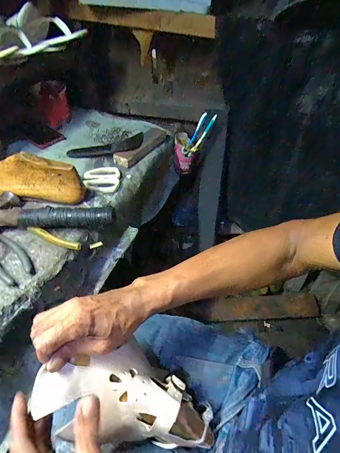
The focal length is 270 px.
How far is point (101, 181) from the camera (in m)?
0.585
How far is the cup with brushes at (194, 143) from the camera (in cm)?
77.7
